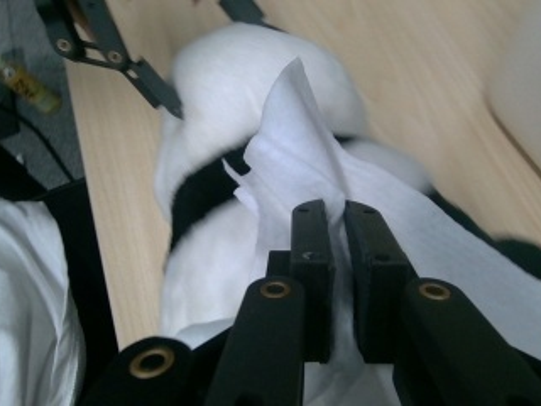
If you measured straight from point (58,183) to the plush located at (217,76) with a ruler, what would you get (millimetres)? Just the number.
1128
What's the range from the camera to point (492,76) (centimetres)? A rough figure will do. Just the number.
25
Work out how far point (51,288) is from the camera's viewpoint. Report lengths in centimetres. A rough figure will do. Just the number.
37
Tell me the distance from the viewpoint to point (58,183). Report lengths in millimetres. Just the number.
1134
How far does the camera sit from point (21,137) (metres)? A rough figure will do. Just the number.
1.23
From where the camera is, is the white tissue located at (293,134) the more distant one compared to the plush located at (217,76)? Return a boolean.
false
